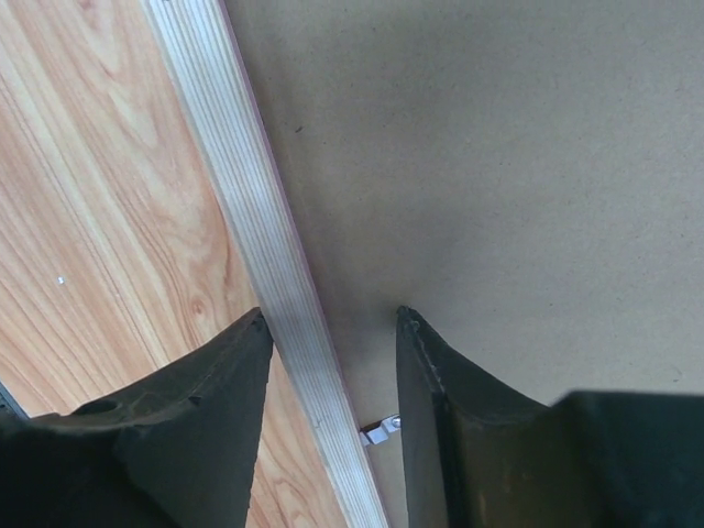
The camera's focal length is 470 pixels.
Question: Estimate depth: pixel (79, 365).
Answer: 15.8cm.

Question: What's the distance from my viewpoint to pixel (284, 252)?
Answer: 13.3cm.

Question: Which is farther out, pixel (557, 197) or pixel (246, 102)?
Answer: Pixel (557, 197).

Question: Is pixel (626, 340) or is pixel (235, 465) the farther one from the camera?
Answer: Pixel (626, 340).

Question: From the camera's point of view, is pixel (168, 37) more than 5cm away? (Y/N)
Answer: Y.

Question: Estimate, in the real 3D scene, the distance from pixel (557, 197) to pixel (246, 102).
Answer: 9.1cm.

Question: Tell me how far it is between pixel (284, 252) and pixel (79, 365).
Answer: 8.6cm.

